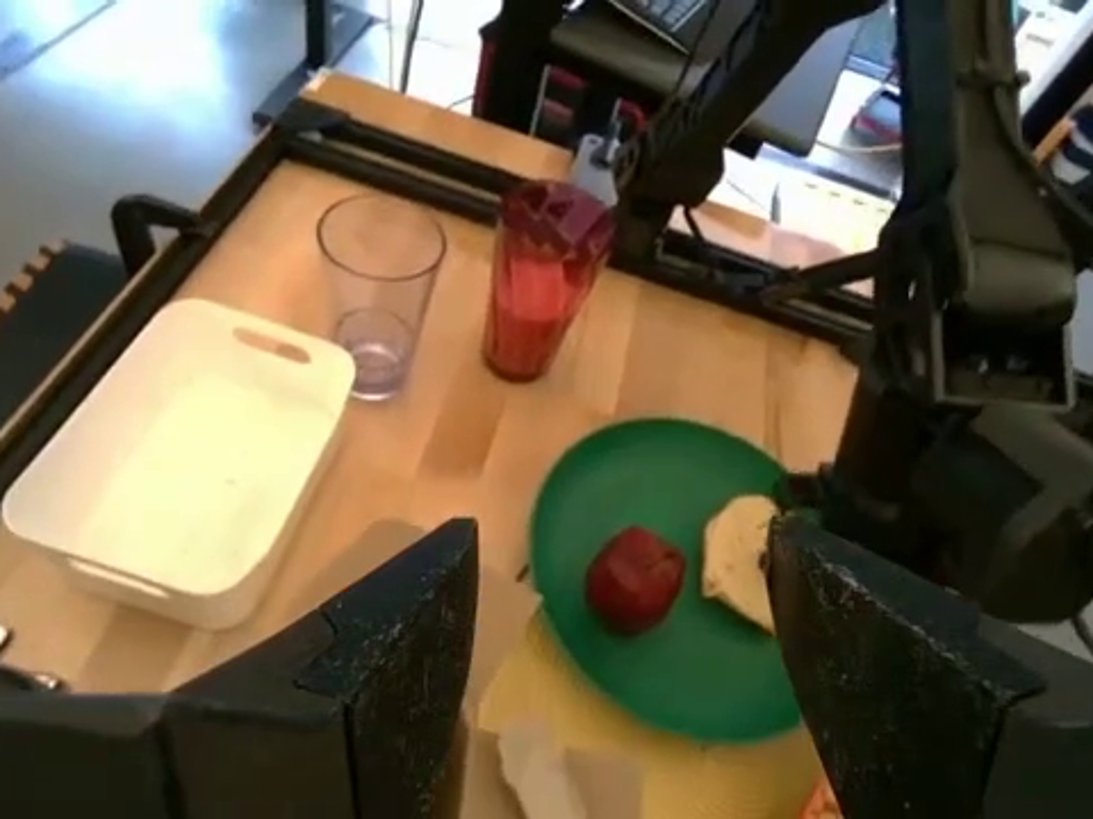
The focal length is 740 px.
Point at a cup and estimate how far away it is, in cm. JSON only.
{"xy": [556, 224], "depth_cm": 54.1}
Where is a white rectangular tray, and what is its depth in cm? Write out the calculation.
Position in the image: (158, 499)
Endpoints: (109, 596), (244, 315)
Size in pixels = √((244 - 109)² + (596 - 315)²) = 312 px
Actual size ≈ 20.2 cm
Depth = focal length · actual size / size in pixels = 740 · 20.2 / 312 = 47.9 cm
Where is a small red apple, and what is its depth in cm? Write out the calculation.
Position in the image: (638, 567)
Endpoints: (605, 623), (661, 540)
Size in pixels = √((661 - 605)² + (623 - 540)²) = 100 px
Actual size ≈ 6.6 cm
Depth = focal length · actual size / size in pixels = 740 · 6.6 / 100 = 48.8 cm
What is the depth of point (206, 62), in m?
2.136
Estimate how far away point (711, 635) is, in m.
0.533
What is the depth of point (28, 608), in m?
0.442
